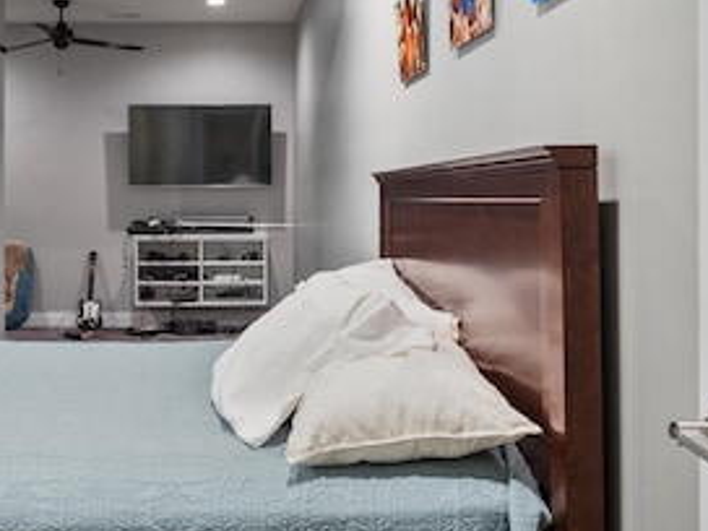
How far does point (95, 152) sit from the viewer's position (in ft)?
22.9

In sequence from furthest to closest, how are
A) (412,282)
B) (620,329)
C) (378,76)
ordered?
(378,76) → (412,282) → (620,329)

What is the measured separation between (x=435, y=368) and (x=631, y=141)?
1.64ft

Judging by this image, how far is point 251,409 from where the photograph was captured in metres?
1.68

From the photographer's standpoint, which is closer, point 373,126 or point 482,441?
point 482,441

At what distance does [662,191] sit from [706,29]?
500mm

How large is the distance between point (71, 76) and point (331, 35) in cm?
328

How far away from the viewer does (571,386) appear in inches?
53.1

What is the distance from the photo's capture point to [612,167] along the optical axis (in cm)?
137

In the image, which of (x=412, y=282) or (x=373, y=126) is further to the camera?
(x=373, y=126)

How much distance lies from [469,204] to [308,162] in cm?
414

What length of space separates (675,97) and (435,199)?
943mm

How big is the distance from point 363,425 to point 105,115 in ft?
20.3

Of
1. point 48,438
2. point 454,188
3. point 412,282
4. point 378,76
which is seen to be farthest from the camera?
point 378,76

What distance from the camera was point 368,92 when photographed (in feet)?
11.6

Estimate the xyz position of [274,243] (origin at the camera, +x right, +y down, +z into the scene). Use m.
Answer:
(-0.72, -0.21, 7.22)

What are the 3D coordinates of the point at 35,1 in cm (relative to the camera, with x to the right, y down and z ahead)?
(-248, -205, 599)

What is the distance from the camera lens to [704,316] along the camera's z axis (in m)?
0.79

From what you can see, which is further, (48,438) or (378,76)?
(378,76)

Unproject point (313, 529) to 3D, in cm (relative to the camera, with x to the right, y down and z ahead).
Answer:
(-7, 40, 129)

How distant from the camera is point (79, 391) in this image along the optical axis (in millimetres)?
2018

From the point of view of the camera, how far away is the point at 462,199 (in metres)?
1.88

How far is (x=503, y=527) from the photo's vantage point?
4.38 feet
